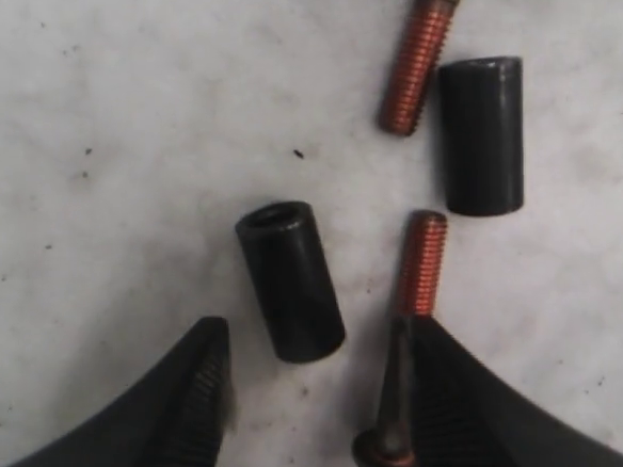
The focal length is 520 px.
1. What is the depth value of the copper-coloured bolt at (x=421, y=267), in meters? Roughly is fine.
0.13 m
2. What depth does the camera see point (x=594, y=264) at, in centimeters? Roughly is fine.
15 cm
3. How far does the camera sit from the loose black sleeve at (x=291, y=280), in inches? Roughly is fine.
5 in
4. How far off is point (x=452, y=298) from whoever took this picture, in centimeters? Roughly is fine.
15 cm
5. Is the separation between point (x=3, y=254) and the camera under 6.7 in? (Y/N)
Y
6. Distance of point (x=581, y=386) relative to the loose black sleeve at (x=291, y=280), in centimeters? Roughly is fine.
11 cm
